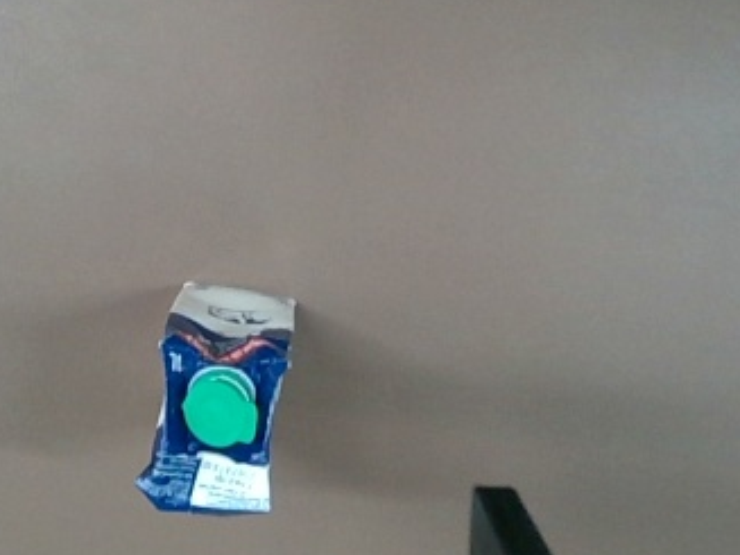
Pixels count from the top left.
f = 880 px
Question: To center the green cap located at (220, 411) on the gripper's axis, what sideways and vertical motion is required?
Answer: 1.4 cm left and 6.8 cm down

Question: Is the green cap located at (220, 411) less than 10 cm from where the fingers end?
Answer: no

